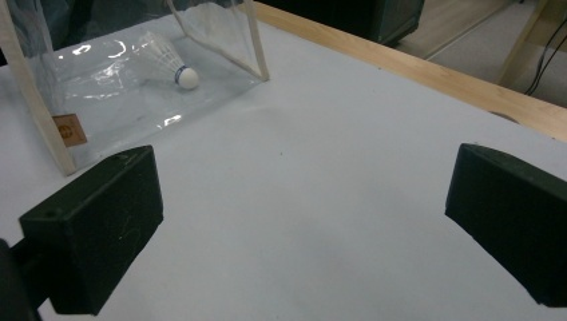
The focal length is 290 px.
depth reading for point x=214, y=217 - 0.242 m.
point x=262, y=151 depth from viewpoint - 0.293 m.
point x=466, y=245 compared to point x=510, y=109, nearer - Point x=466, y=245.
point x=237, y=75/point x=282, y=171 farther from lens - Point x=237, y=75.
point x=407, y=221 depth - 0.232 m.
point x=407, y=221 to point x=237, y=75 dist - 0.283 m.
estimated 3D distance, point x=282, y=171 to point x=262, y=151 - 0.034 m.
